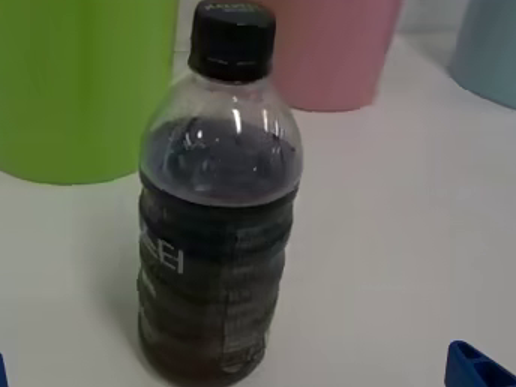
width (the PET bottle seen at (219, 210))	6cm
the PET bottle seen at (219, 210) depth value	23cm
